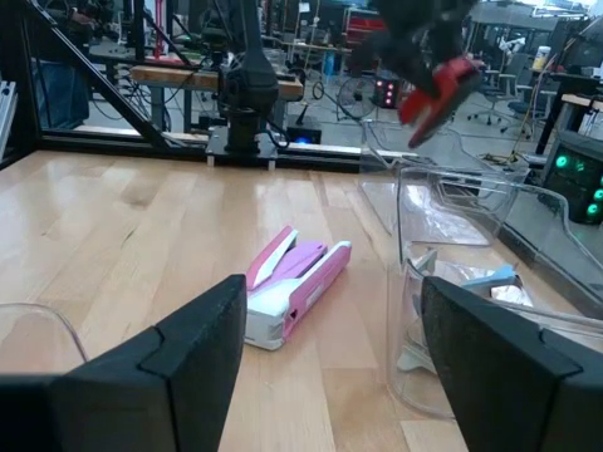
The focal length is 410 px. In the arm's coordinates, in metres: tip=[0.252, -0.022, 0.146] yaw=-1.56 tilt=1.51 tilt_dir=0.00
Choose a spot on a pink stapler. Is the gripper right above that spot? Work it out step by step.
Pink stapler: pixel (294, 269)
Spot straight below the gripper: below the image
Offset right in the image: about -0.002 m
Offset up in the image: about 0.233 m
Image right, in the arm's axes = (cos(yaw), sin(yaw)) = (cos(-1.56), sin(-1.56)) = (0.011, -1.000)
Image up, in the arm's axes = (-sin(yaw), cos(yaw)) = (1.000, 0.011)
Move = offset right * image right + offset up * image up = -0.002 * (0.011, -1.000) + 0.233 * (1.000, 0.011) = (0.233, 0.005) m
Target = tip + move = (0.252, -0.022) + (0.233, 0.005) = (0.485, -0.017) m
Length of the move = sqrt(0.233^2 + 0.005^2) = 0.233 m
Lined up (within 0.02 m)? 0.233 >= 0.02, so no
